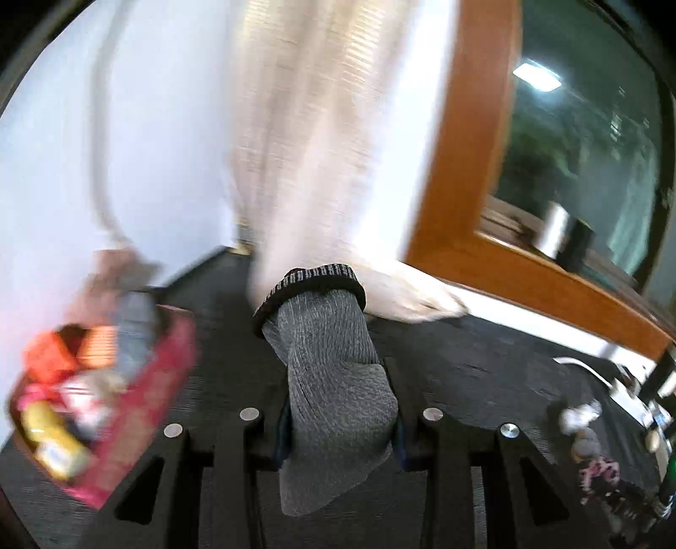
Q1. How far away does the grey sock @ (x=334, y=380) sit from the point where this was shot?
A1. 3.8 inches

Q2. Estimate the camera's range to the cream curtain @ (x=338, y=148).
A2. 8.0 inches

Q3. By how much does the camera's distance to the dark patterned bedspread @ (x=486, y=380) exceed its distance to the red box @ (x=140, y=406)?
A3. 6.2 inches

